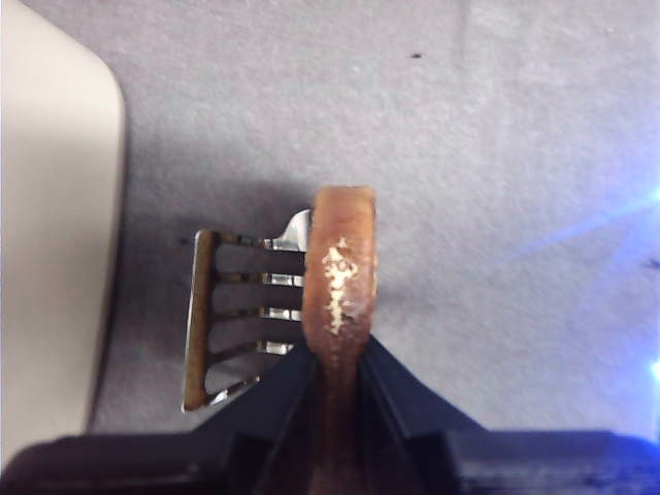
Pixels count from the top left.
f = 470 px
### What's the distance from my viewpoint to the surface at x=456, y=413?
about 3.3in

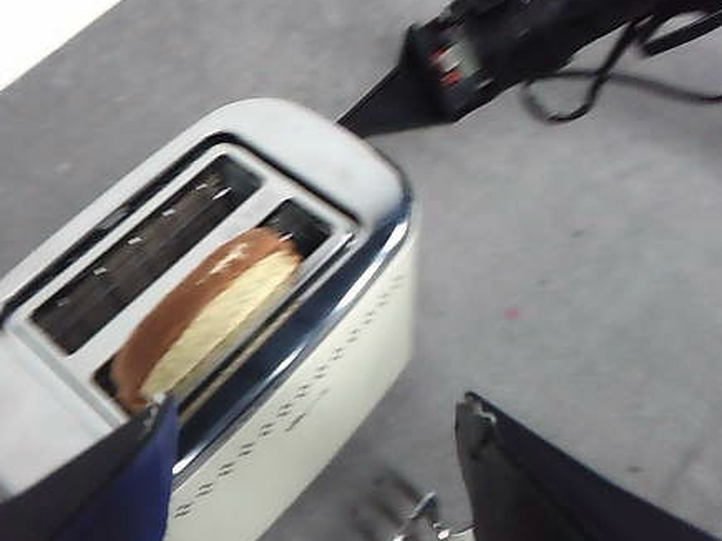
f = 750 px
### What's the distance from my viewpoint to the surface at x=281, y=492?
about 17.9in

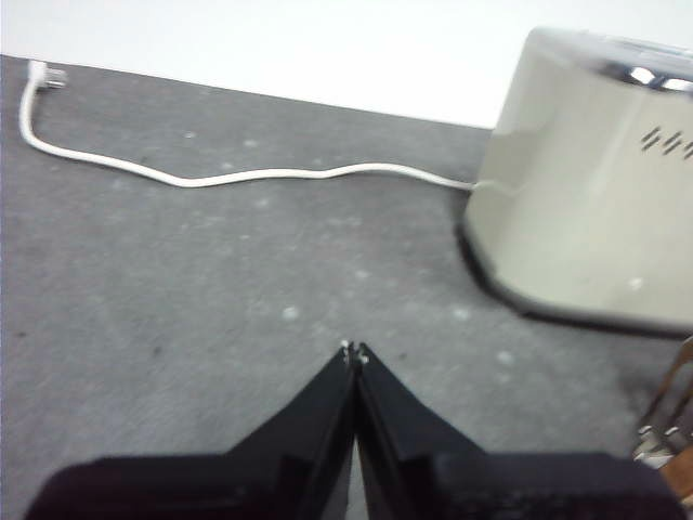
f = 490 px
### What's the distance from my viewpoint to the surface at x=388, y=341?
about 12.6in

